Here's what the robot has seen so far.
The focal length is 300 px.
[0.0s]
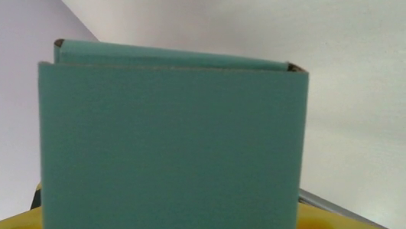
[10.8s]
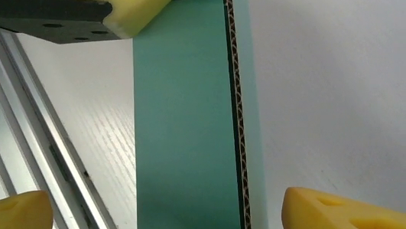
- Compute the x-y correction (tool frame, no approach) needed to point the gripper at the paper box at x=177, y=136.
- 0.00m right, 0.02m up
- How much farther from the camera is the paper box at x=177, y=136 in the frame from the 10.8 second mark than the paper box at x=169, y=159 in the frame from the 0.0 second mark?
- 0.04m
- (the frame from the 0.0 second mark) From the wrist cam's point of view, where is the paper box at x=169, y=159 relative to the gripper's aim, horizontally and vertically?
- 0.00m right, 0.04m up
